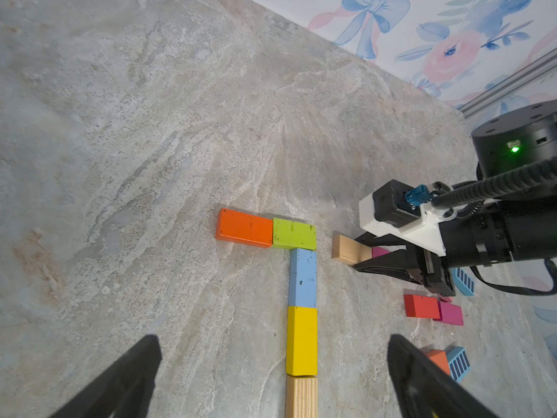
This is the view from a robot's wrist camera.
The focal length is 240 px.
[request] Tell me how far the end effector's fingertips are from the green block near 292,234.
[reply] 18.5 cm
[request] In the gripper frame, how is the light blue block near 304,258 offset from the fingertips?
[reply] Right: 3.5 cm, down: 8.6 cm, forward: 16.1 cm
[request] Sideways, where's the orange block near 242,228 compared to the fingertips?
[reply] Left: 3.3 cm
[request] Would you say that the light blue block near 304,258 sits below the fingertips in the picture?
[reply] No
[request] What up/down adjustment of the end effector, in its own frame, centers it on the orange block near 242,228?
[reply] Down: 4.4 cm
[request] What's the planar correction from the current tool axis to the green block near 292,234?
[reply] Right: 2.1 cm, down: 6.3 cm
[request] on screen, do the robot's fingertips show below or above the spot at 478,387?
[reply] Above
